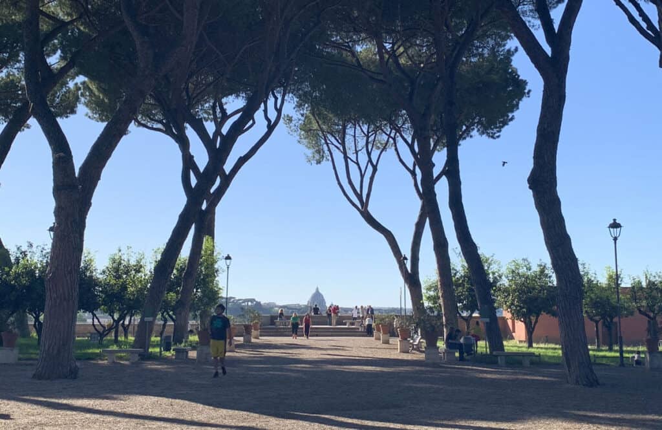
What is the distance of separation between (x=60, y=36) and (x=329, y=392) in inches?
529

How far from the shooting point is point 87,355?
19.3 m

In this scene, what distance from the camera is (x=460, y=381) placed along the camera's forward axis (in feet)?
42.0

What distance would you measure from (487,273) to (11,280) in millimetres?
20705

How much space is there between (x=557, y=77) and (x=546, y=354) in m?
12.5

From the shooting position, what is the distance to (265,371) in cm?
1459

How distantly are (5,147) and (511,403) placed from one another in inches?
649

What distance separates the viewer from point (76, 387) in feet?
37.3

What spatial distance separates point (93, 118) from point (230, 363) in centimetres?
1202

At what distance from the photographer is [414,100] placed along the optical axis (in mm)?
22312

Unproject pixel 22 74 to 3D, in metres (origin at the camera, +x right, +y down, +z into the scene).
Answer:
(-9.72, -4.42, 21.72)

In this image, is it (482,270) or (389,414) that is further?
(482,270)

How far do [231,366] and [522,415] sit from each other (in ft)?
28.3

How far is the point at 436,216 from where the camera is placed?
20.4 metres

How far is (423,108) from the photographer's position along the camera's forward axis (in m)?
22.8

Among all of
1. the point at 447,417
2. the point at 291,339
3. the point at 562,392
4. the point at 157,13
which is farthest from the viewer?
the point at 291,339

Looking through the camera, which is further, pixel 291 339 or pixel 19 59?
pixel 291 339

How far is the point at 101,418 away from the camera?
8047 mm

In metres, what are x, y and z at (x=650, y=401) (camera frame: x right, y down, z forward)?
(4.60, 2.70, 9.95)

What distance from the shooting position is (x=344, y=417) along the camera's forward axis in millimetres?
8289

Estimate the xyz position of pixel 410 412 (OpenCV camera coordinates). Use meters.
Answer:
(1.01, 2.49, 8.70)

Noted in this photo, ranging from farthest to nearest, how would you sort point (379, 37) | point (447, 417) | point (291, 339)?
point (291, 339) > point (379, 37) > point (447, 417)

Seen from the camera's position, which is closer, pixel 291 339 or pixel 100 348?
pixel 100 348
